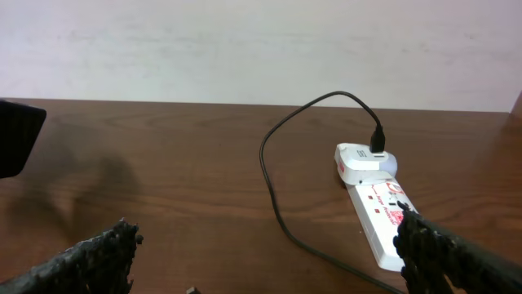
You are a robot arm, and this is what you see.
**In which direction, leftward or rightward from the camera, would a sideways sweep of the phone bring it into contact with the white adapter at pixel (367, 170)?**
rightward

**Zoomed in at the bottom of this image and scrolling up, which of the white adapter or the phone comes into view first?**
the white adapter

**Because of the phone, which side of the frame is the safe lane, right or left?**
right

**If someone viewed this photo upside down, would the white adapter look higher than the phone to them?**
yes

